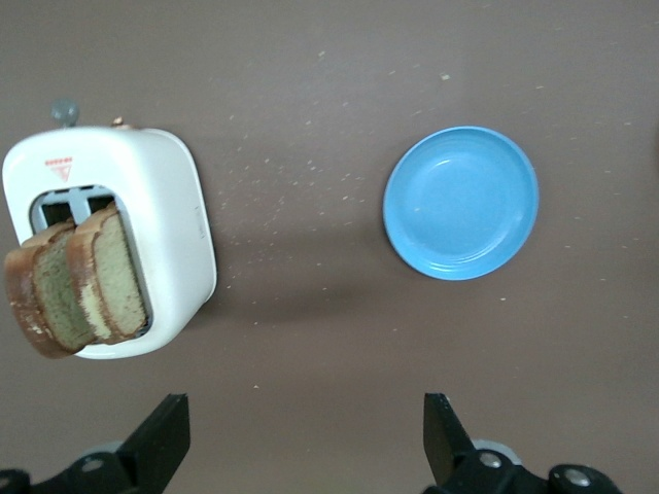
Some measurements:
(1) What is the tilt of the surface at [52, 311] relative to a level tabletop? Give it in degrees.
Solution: 90
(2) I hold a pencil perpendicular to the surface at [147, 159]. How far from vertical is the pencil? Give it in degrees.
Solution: 84
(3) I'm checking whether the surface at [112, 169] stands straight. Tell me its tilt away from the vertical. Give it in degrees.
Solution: 87
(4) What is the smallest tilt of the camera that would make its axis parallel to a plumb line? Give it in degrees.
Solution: 13
